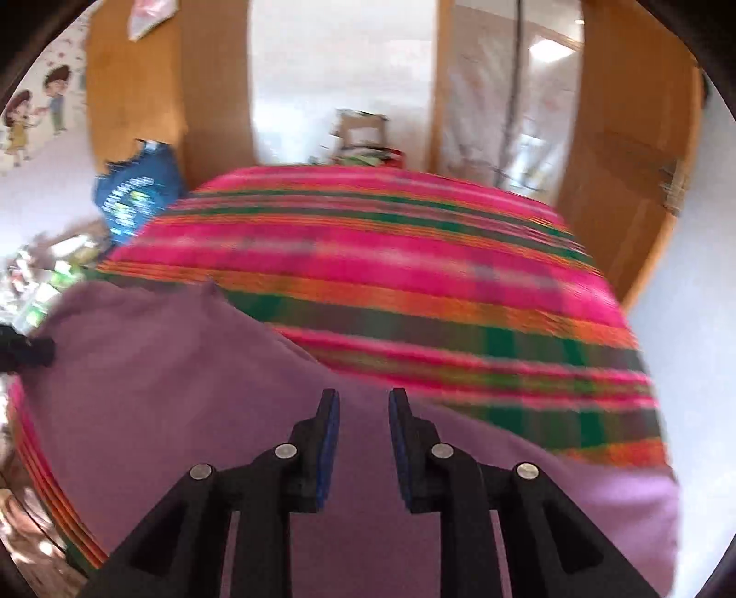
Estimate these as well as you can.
| point-to-point distance the surface at 248,267–the surface at 460,382 (mm) | 267 |
| point-to-point distance the surface at 347,370–the surface at 136,407 (mm) | 180 |
| point-to-point distance the surface at 258,508–the surface at 249,215 (mm) | 467 |
| viewer distance to the surface at 347,370 (mm) | 219 |
| farther from lens, the surface at 567,403 or the surface at 136,407 | surface at 567,403 |
| lens-to-surface at 249,215 distance (mm) | 428 |
| camera range to the surface at 258,508 (mm) | 61 |
